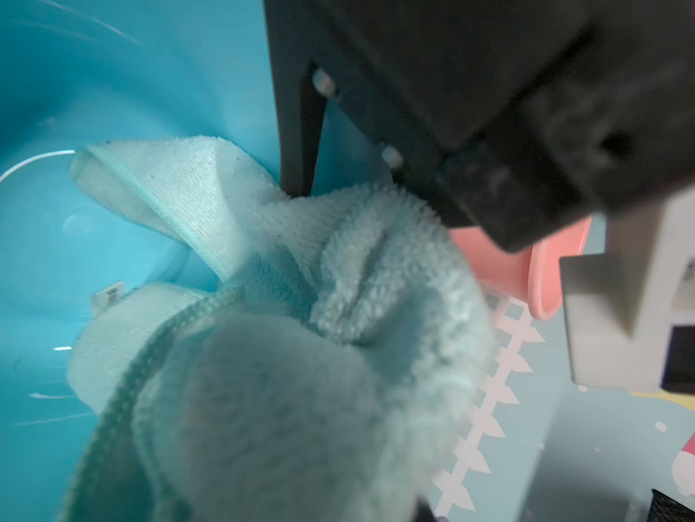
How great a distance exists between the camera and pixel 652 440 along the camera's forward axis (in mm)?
440

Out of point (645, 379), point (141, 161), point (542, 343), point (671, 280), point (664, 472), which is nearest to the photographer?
point (671, 280)

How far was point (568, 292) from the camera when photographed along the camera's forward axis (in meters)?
0.085

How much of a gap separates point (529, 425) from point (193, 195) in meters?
0.644

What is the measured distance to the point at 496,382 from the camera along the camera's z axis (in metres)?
0.578

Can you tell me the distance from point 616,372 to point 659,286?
3.4 centimetres

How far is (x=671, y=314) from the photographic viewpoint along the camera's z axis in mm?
64

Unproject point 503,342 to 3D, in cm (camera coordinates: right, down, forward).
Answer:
(33.1, 16.2, 60.7)

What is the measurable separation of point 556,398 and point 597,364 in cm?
57.8

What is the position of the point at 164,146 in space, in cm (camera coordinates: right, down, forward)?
(-7.6, -4.5, 12.6)

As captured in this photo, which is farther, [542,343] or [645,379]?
[542,343]

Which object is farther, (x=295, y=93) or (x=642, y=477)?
(x=642, y=477)

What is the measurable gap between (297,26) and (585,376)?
11.8 centimetres

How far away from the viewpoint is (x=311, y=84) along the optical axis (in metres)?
0.072

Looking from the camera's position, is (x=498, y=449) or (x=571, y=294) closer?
(x=571, y=294)

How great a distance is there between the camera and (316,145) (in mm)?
92

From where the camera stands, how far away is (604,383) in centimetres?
8.7

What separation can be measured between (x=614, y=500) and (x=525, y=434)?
131mm

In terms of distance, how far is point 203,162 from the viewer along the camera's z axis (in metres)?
0.125

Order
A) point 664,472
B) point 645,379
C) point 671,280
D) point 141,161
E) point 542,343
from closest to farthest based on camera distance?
point 671,280
point 645,379
point 141,161
point 664,472
point 542,343

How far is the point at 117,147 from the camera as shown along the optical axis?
0.394 ft

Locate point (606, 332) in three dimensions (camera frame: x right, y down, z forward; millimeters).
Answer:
(71, 18, 77)

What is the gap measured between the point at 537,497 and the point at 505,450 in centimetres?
7.1
